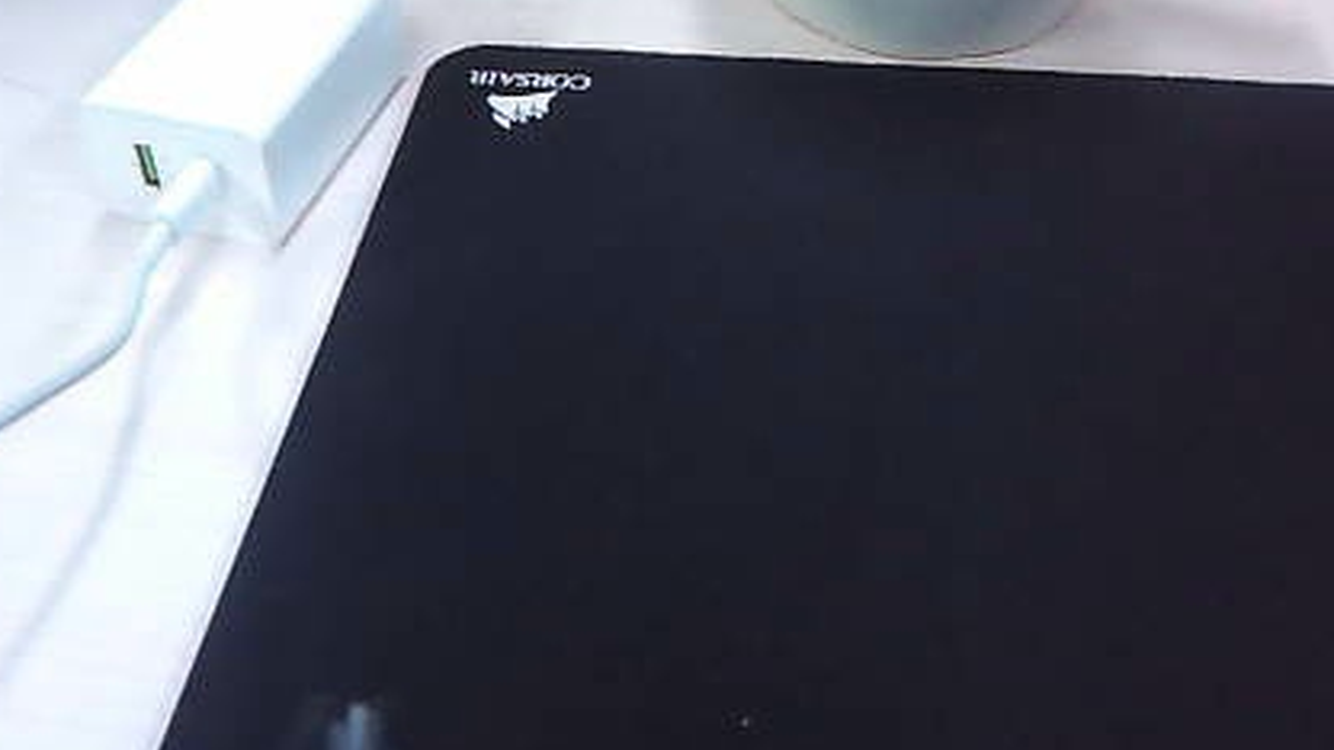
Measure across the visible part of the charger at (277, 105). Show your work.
Actual size ~ 5.1 cm
Opposite edges: (161, 20), (345, 155)
Size in pixels = sqrt((345 - 161)**2 + (155 - 20)**2) = 228 px
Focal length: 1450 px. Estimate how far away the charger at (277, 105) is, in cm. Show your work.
Depth = focal length * actual size / size in pixels = 1450 * 5.1 / 228 = 32.4 cm
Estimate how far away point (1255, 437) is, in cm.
24.4
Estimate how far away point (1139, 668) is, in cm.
21.3
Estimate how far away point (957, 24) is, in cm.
33.5
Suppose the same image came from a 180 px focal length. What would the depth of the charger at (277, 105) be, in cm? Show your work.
Depth = focal length * actual size / size in pixels = 180 * 5.1 / 228 = 4.0 cm
